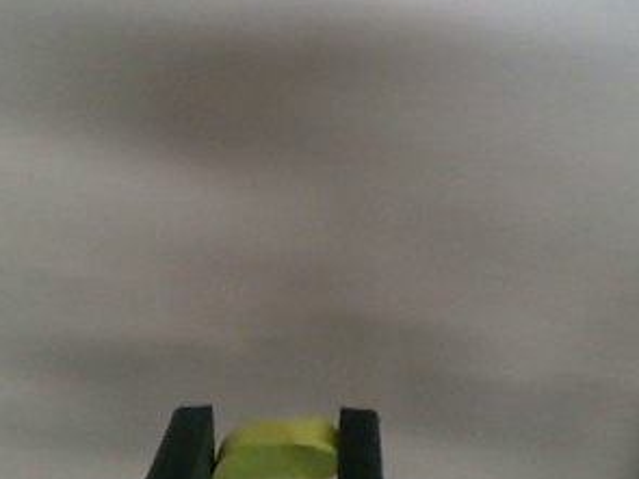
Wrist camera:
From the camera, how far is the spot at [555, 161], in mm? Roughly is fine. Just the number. 194
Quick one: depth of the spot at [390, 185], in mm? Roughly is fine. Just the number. 198
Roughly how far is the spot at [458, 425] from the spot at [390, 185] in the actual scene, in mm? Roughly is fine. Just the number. 65
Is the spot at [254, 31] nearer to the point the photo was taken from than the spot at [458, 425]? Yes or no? yes
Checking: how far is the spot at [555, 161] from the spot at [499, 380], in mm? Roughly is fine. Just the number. 57
